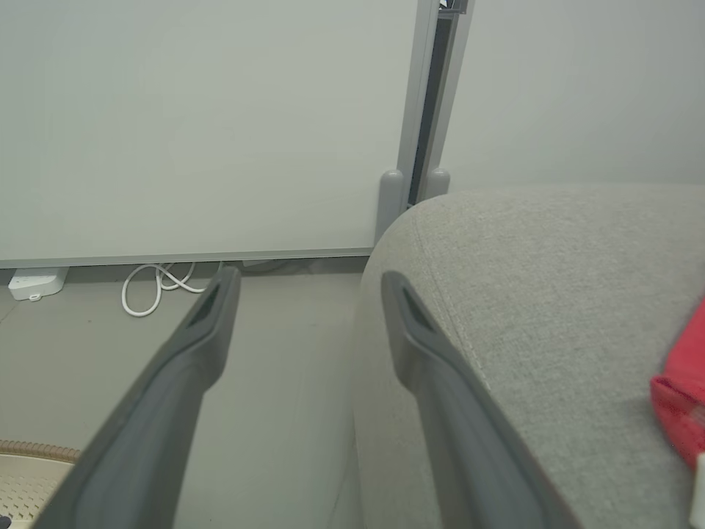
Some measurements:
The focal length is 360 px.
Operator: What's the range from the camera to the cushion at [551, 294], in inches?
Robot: Approx. 8.4 inches.
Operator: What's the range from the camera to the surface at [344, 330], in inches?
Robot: Approx. 25.7 inches.
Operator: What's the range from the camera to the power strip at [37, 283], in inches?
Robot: Approx. 25.8 inches.
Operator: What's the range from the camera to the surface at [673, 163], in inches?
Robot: Approx. 26.8 inches.
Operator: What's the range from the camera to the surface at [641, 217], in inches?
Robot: Approx. 11.0 inches.
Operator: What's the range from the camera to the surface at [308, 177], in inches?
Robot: Approx. 24.2 inches.
